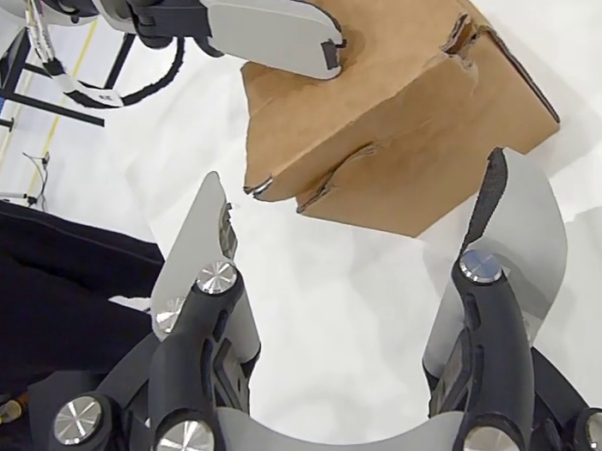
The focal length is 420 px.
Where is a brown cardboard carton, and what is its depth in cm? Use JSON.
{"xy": [398, 117], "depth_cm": 12.5}
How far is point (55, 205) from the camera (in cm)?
241.2
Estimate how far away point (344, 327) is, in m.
0.216
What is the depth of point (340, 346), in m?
0.215
